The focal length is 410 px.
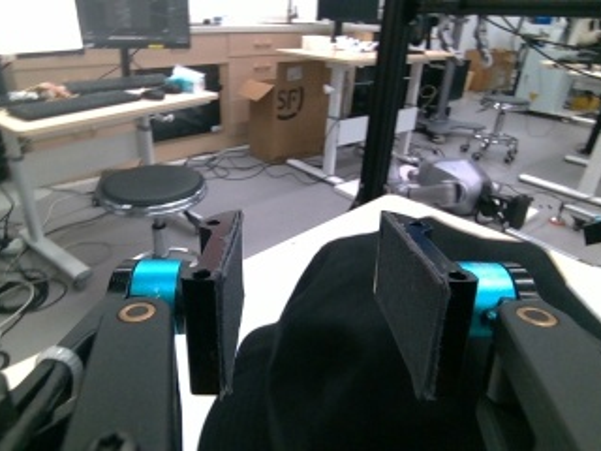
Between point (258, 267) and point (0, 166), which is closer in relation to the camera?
point (258, 267)

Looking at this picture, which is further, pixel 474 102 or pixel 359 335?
pixel 474 102

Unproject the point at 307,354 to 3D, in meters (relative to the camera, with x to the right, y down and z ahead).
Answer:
(0.002, 0.052, 0.164)

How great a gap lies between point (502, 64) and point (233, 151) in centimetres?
392.3

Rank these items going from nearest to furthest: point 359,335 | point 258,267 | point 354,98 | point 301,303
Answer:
point 359,335 < point 301,303 < point 258,267 < point 354,98

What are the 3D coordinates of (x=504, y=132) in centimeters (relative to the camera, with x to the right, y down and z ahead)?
(186.5, -85.7, 386.7)

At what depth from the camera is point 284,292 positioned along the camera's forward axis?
0.539 m

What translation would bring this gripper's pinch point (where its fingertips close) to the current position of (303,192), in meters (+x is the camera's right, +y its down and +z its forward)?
(0.009, -0.199, 2.282)

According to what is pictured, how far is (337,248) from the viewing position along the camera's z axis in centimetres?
19.6

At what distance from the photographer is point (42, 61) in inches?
77.20

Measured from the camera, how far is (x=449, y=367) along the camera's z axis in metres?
0.080

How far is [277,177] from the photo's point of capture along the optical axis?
8.495 ft

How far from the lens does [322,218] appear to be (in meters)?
2.118

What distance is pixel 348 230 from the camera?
2.436 ft

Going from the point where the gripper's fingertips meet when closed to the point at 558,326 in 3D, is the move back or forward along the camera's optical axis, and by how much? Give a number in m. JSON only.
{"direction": "back", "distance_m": 0.044}

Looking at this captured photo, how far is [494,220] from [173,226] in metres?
1.560

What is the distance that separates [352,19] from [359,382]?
11.173ft

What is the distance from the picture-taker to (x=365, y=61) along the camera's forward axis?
7.184 feet

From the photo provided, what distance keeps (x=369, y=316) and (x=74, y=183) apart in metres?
2.559

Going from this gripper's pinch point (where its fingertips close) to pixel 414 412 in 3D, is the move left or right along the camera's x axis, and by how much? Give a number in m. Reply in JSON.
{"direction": "right", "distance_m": 0.035}

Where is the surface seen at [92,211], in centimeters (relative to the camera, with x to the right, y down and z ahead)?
(-107.0, -7.3, 201.5)

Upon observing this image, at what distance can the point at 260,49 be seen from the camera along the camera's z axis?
2873 mm

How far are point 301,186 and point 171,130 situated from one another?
38.49 inches

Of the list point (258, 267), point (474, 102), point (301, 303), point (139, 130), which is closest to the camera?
point (301, 303)

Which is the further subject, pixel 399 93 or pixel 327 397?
pixel 399 93

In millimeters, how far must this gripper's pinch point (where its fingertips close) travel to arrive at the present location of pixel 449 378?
48

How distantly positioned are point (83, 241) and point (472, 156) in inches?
108.30
